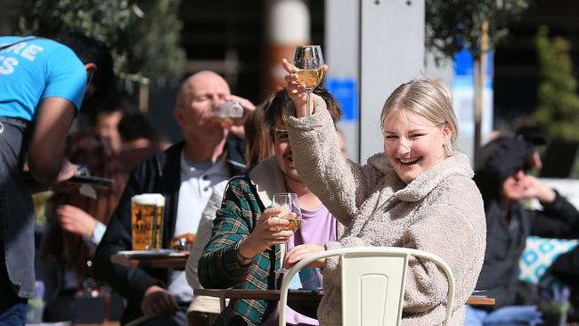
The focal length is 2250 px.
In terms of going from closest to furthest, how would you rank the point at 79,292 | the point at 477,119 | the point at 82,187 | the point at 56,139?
the point at 56,139 < the point at 82,187 < the point at 79,292 < the point at 477,119

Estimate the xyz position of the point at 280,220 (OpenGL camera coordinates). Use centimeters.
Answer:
(-3, -18, -705)

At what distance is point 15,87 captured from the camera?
8656 mm

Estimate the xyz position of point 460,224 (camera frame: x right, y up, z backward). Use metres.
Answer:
(0.53, -0.19, -7.05)

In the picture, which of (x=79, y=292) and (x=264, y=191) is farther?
(x=79, y=292)

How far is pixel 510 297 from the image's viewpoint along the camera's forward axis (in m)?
13.7

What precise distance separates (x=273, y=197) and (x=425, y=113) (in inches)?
30.1

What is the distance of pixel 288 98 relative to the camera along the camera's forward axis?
8562 millimetres

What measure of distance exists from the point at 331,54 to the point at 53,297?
3.54 metres

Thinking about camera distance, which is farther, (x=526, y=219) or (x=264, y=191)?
(x=526, y=219)

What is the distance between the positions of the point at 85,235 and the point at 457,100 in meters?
5.23

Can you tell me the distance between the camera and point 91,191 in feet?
33.6

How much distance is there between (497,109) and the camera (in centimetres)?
4981

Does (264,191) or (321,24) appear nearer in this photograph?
(264,191)

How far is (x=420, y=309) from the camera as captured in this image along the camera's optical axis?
7.08 metres

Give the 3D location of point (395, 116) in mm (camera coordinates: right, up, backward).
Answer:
(350, 155, -7465)

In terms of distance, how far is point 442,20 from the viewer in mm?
14664

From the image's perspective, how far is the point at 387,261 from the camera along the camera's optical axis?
22.5 feet

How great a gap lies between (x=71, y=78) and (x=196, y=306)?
1205mm

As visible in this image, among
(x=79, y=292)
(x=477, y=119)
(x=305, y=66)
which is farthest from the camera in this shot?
(x=477, y=119)

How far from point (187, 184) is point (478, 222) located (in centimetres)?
430

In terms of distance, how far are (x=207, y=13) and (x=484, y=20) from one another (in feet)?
111

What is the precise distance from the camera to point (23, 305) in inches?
347
